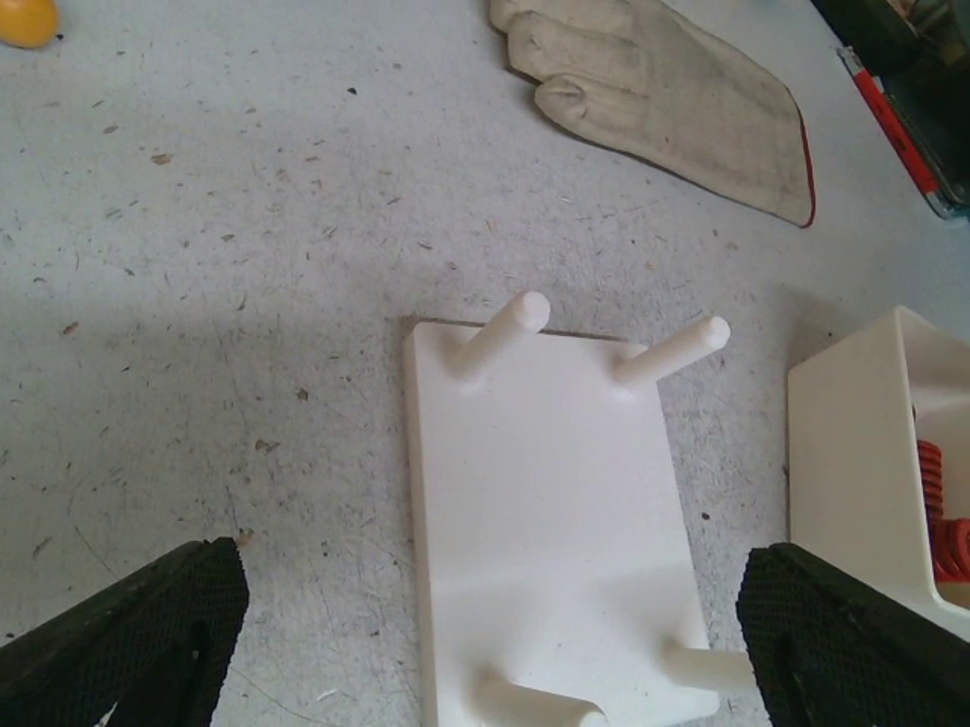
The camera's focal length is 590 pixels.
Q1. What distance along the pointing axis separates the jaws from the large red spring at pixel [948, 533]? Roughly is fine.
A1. ~15 centimeters

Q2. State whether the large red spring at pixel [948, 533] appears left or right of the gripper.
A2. Right

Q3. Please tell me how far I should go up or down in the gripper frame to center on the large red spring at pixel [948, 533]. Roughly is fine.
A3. 12 centimeters down

